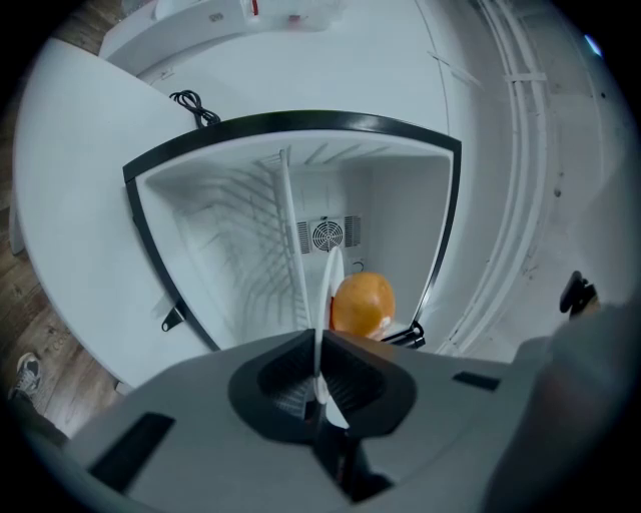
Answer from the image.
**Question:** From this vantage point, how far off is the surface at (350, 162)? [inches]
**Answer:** about 11.5 in

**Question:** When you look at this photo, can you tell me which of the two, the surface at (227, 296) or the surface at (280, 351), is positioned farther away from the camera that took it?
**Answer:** the surface at (227, 296)

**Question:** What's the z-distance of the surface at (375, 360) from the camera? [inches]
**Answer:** about 2.5 in

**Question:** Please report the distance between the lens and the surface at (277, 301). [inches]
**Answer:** about 16.8 in

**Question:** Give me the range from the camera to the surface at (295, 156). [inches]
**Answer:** about 7.8 in

